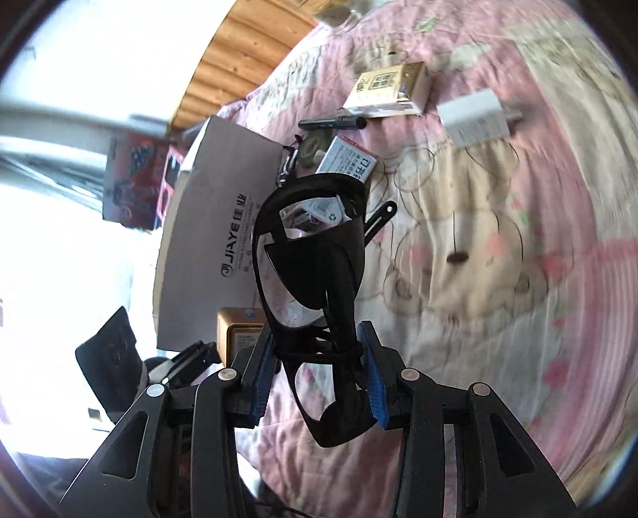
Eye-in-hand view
(1) Could you estimate how far point x=358, y=146 is from the camera? Measure in cm. Answer in JSON.
Solution: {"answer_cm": 17.7}
(2) Is point x=239, y=330 nearer the camera than point x=509, y=354 is? Answer in JSON.
Solution: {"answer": false}
(3) distance from point x=239, y=330 to point x=359, y=108? Measure in cm. Answer in JSON.
Solution: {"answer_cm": 21.4}
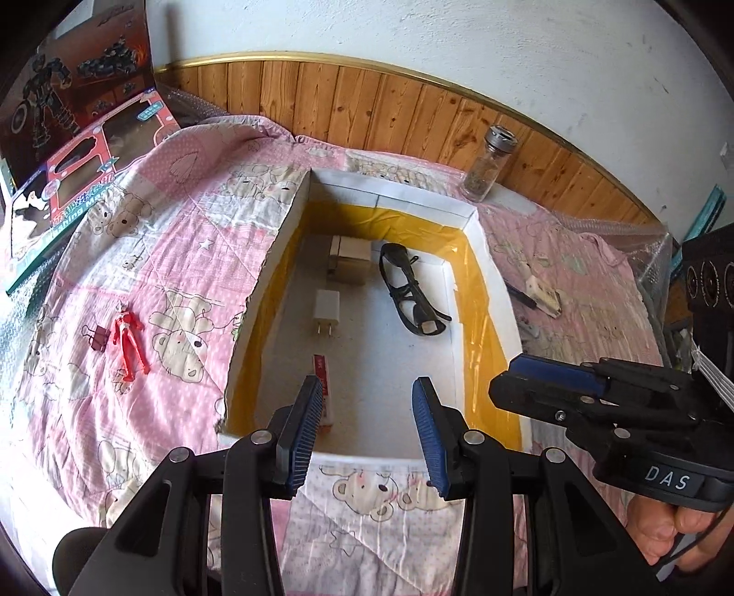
(4) Could you estimate how far point x=435, y=207 is from the camera? Measure in cm. Answer in JSON.
Solution: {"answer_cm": 34.2}
(5) Is point x=289, y=186 nearer the camera than point x=447, y=376 is? Answer in JSON.
Solution: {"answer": false}
(6) distance from point x=393, y=410 to point x=260, y=176? Measure in cm. Answer in JSON.
Solution: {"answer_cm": 47.7}
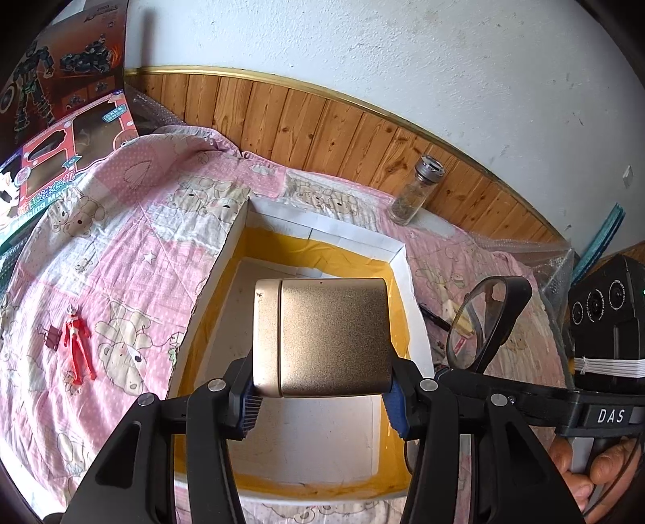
(7) Could you estimate how far point x=363, y=120 is from the camera? Measure in cm. Answer in JSON.
Solution: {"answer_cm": 50.4}
(8) Is point x=146, y=177 nearer the camera than point x=243, y=385 is? Answer in JSON.
Solution: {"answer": false}
(9) distance from point x=249, y=460 to point x=281, y=175? Measure in cm. Answer in JSON.
Solution: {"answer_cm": 57.5}
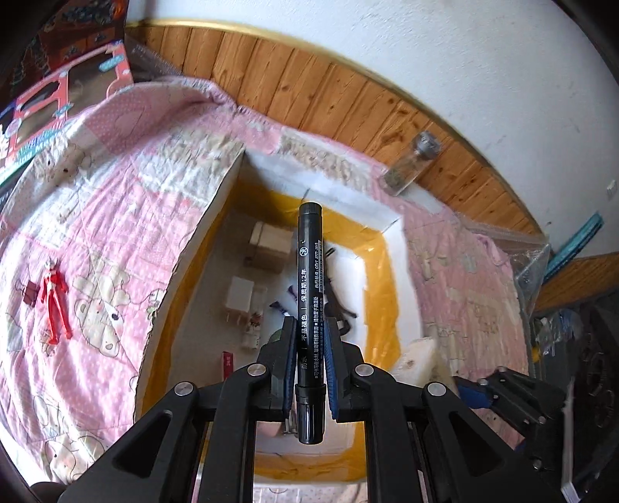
(10) Could you estimate how far point x=236, y=146 is from the camera? Measure in cm. Answer in JSON.
Solution: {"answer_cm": 42.9}
(11) Is point x=204, y=100 nearer the camera than point x=223, y=206 is? Answer in JSON.
Solution: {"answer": false}
(12) distance from point x=236, y=146 to point x=360, y=198? Measure in cm. Answer in JSON.
Solution: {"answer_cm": 29.9}
